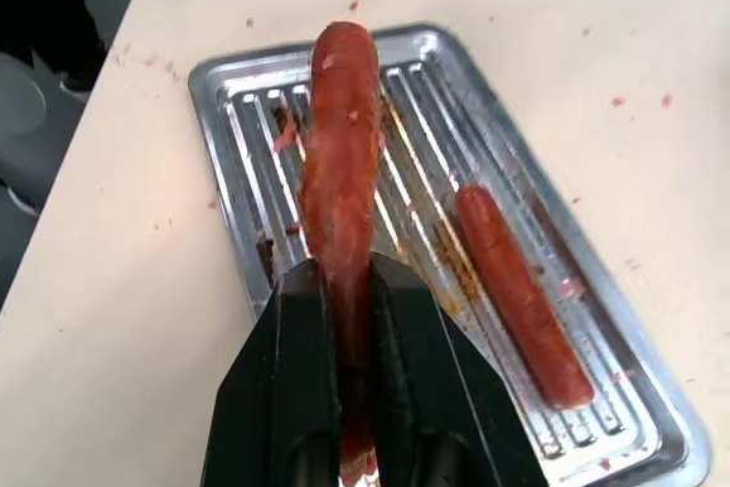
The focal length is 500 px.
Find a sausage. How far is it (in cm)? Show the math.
Position in the image: (530, 319)
Edges: (461, 189), (574, 406)
Span in the image = √((574 - 461)² + (406 - 189)²) = 245 px
Physical span ≈ 9.1 cm
Distance = focal length · physical span / span in the image = 500 · 9.1 / 245 = 18.6 cm
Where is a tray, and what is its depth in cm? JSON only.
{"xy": [627, 452], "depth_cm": 16.9}
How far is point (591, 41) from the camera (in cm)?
27.1
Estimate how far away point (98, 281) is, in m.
0.192
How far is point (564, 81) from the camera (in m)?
0.254
